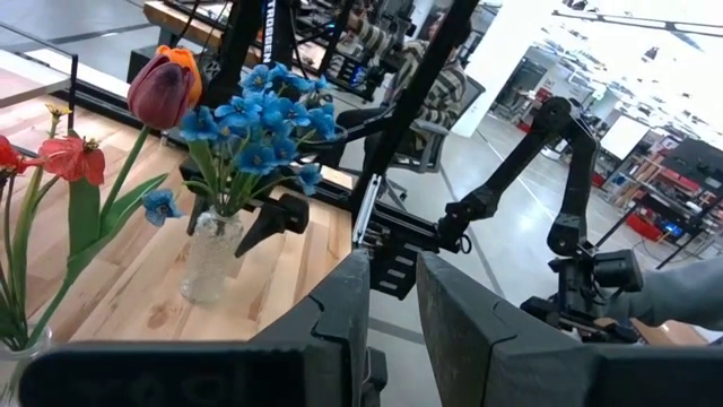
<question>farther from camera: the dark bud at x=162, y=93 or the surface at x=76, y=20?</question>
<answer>The surface at x=76, y=20.</answer>
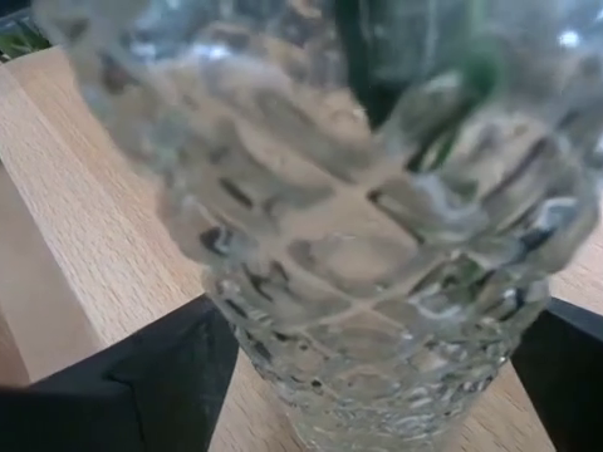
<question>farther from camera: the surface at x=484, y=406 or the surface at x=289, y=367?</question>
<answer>The surface at x=484, y=406.</answer>
